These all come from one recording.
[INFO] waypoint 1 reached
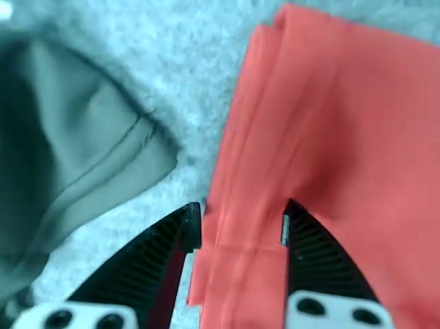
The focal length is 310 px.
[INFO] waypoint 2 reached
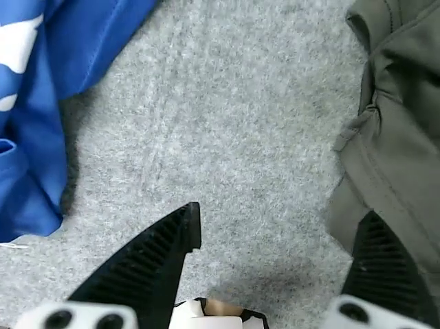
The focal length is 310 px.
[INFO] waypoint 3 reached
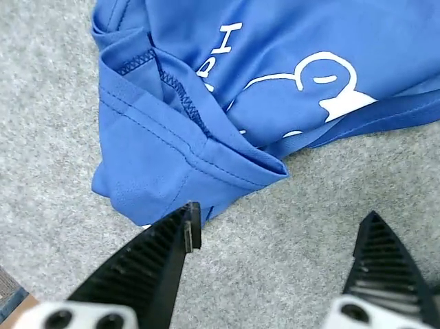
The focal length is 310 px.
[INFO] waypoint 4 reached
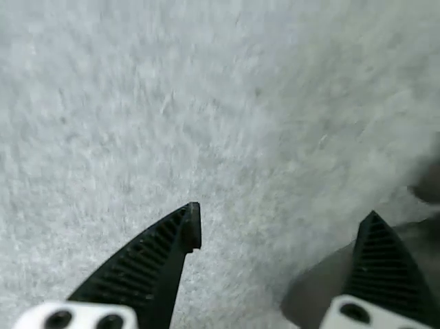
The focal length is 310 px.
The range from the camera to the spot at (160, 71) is 25.8 cm.
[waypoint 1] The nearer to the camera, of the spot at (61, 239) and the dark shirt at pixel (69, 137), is the dark shirt at pixel (69, 137).
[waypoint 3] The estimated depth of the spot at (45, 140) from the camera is 20.5 cm.
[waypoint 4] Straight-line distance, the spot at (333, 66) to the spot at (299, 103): 4.1 cm.
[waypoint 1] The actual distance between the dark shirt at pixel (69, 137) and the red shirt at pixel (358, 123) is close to 9.1 cm.
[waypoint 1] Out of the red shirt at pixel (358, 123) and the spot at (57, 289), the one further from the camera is the spot at (57, 289).
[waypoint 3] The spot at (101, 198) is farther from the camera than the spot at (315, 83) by 6.2 cm.
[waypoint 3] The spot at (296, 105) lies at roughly 15.2 cm from the camera.
